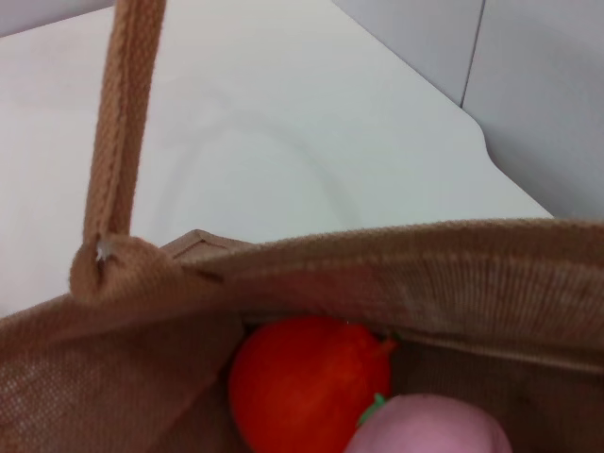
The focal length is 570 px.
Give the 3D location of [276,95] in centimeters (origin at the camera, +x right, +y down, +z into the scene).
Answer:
(-3.0, -12.4, 53.8)

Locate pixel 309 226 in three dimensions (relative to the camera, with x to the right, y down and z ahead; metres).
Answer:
(0.001, -0.001, 0.426)

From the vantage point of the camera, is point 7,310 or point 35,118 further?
point 35,118

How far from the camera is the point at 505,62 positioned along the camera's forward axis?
44.5 cm

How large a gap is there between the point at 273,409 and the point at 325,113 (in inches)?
12.49

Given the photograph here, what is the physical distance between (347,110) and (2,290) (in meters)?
0.31

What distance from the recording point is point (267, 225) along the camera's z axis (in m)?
0.43

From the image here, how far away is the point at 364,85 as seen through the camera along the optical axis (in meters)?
0.54

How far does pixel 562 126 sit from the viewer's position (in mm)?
417

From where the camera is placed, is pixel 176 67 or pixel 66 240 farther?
pixel 176 67

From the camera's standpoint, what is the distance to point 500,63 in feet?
1.48

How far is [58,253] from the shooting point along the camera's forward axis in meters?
0.42

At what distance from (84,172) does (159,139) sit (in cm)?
6.8

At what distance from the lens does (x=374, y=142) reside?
0.49 m

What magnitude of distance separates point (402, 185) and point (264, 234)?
0.12m

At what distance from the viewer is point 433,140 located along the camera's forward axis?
48.8 cm

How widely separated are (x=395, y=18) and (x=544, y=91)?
0.19 metres

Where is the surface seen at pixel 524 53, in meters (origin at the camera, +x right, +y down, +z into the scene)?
(0.159, -0.128, 0.424)

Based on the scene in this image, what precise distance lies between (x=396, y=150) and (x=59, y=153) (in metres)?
0.29

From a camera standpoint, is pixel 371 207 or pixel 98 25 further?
pixel 98 25

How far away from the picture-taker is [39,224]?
0.44 meters
